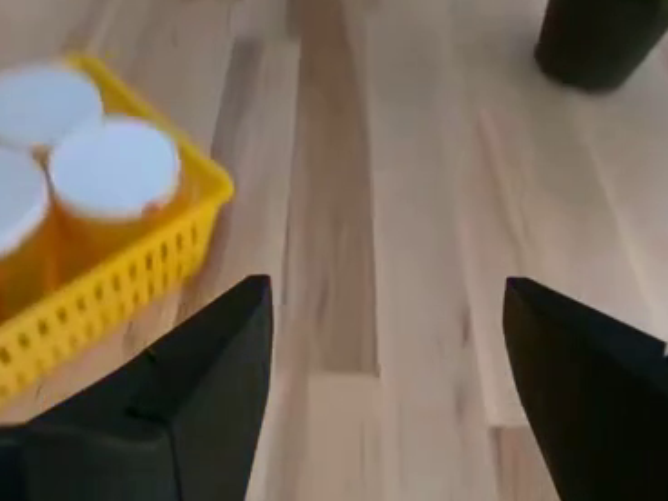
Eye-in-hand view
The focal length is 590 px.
Input: If air were blown at the basket at (13, 356) from the photo's middle outward, which way would the basket at (13, 356) be pushed, right or left? Format: JSON
Output: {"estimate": "left"}
Input: To tow the basket at (13, 356) further from the centre of the photo, which side of it should the rope be tied to, right or left? Format: JSON
Output: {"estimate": "left"}
